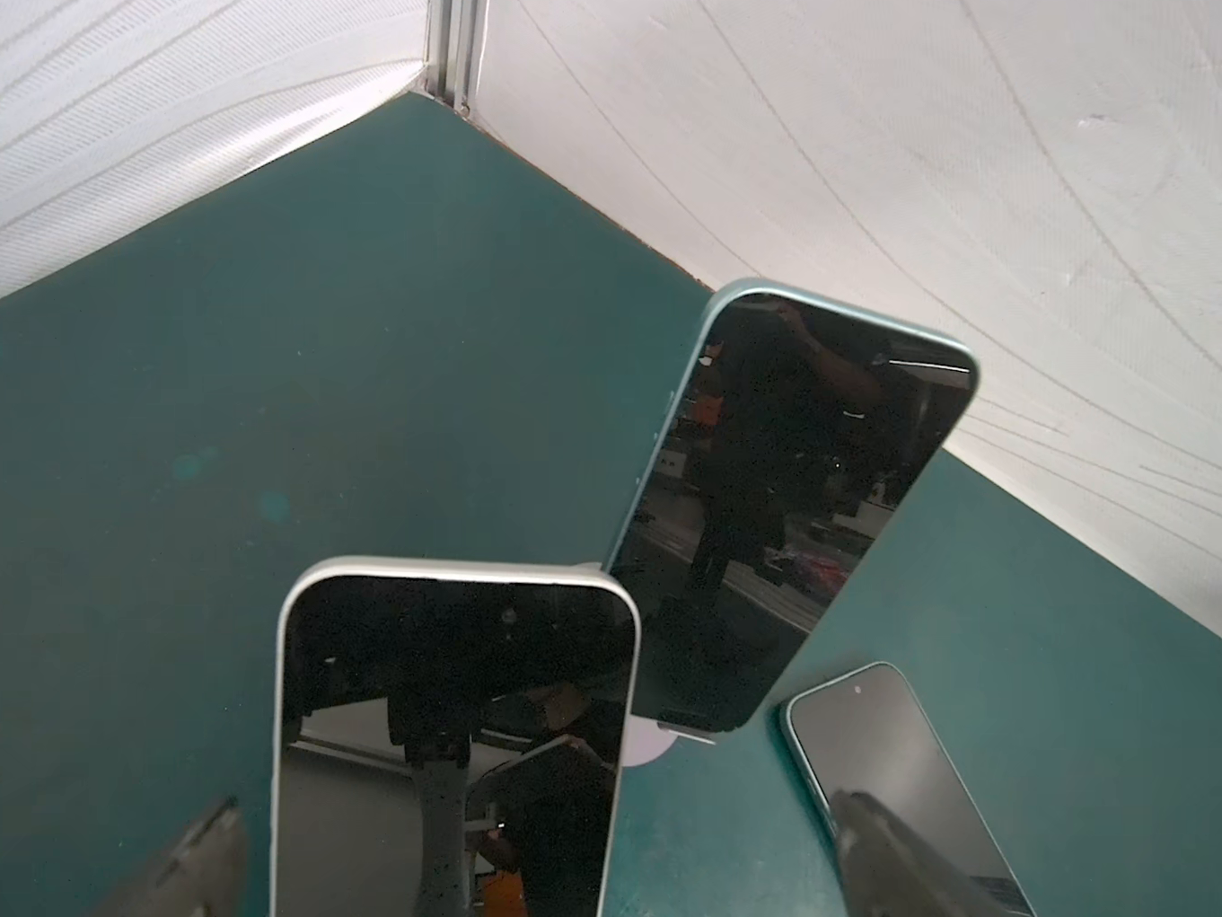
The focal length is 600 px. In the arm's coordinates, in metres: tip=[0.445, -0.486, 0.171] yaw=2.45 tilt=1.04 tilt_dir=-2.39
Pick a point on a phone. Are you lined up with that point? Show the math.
Phone: at (455, 674)
Spot straight below the gripper: (502, 849)
Gap right in the image ≈ -0.015 m
Gap up in the image ≈ 0.027 m
Image right, in the arm's axes = (cos(yaw), sin(yaw)) = (cos(2.45), sin(2.45)) = (-0.770, 0.638)
Image up, in the arm's axes = (-sin(yaw), cos(yaw)) = (-0.638, -0.770)
Move = gap right × image right + gap up × image up = -0.015 × (-0.770, 0.638) + 0.027 × (-0.638, -0.770) = (-0.006, -0.030) m
Target = tip + move = (0.445, -0.486) + (-0.006, -0.030) = (0.439, -0.516) m
Length of the move = √((-0.006)² + (-0.030)²) = 0.031 m
Lined up (within 0.02 m)? 0.031 ≥ 0.02, so no
